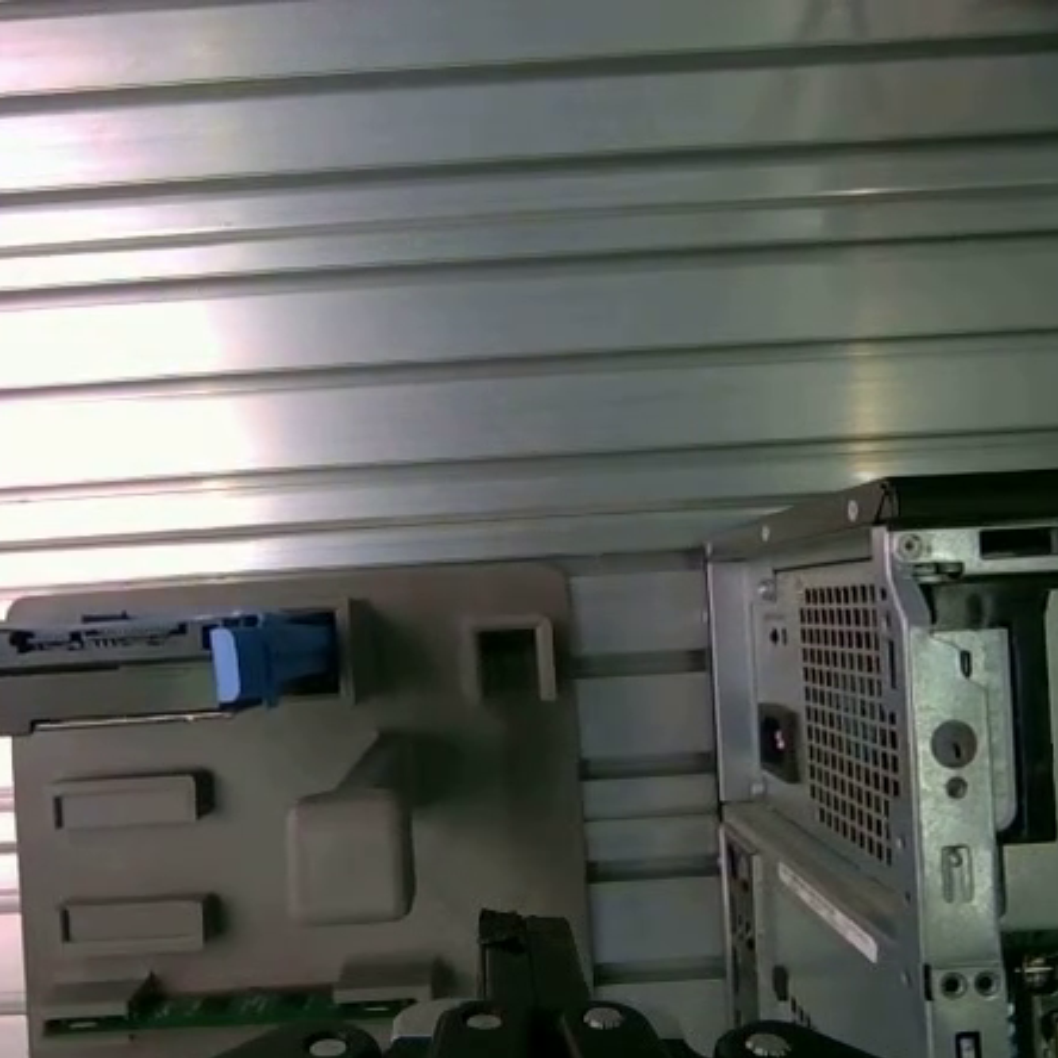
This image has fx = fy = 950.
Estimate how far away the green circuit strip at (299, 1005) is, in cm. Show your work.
Actual size ≈ 10.5 cm
Opposite edges: (117, 1013), (410, 1001)
Size in the image = √((410 - 117)² + (1013 - 1001)²) = 293 px
Depth = focal length · actual size / size in the image = 950 · 10.5 / 293 = 34.0 cm
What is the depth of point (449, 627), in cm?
36.5
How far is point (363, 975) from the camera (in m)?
0.352
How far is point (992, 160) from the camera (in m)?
0.374
